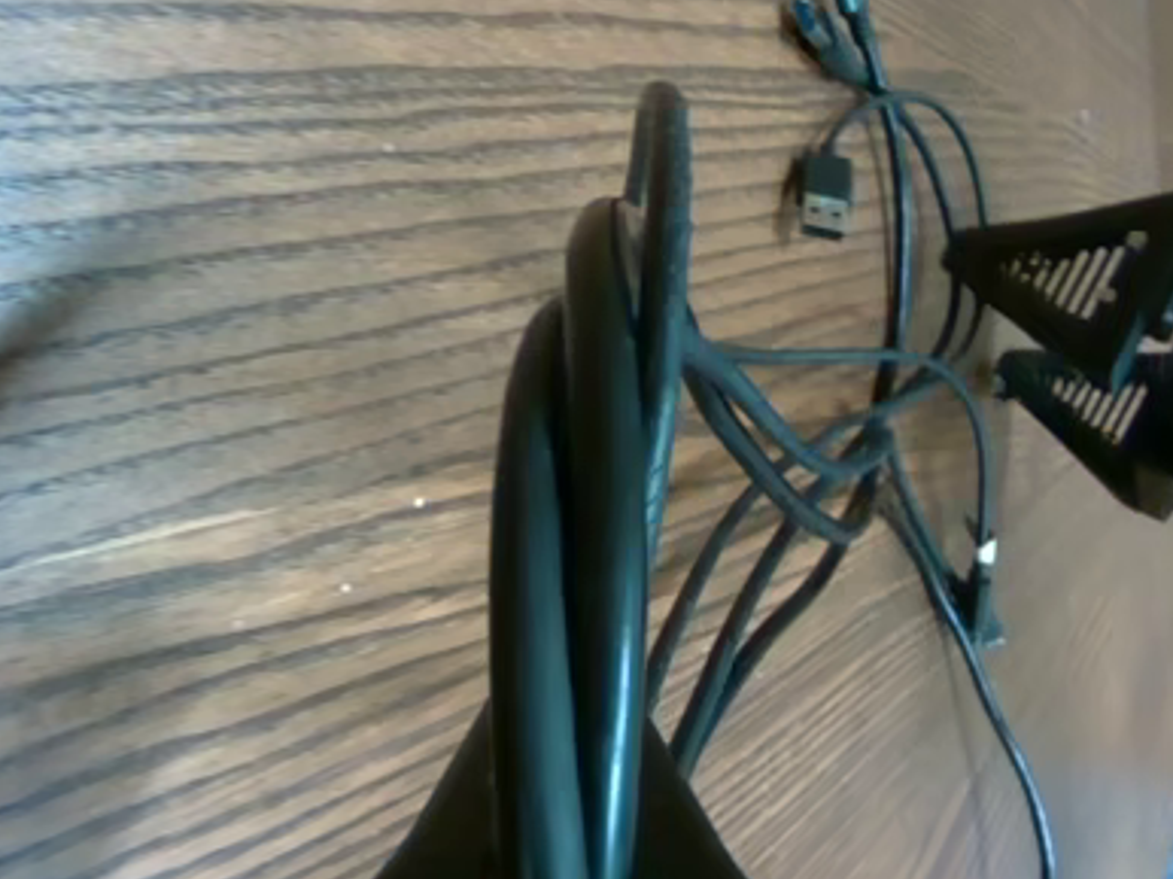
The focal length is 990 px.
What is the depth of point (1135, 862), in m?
0.627
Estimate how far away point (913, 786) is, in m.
0.333
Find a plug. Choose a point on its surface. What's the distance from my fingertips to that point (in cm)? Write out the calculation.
Where the fingertips would meet: at (570, 717), depth ~ 9.5 cm
Plug: at (825, 168), depth ~ 28.8 cm
Forward = object depth - fingertip depth = 28.8 - 9.5 = 19.3 cm
Right of the fingertips ~ 7.2 cm
Down from the fingertips ~ -9.2 cm
Straight-line distance = sqrt(forward**2 + right**2 + down**2) = sqrt(19.3**2 + 7.2**2 + (-9.2)**2) = 22.6 cm
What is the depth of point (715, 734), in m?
0.235
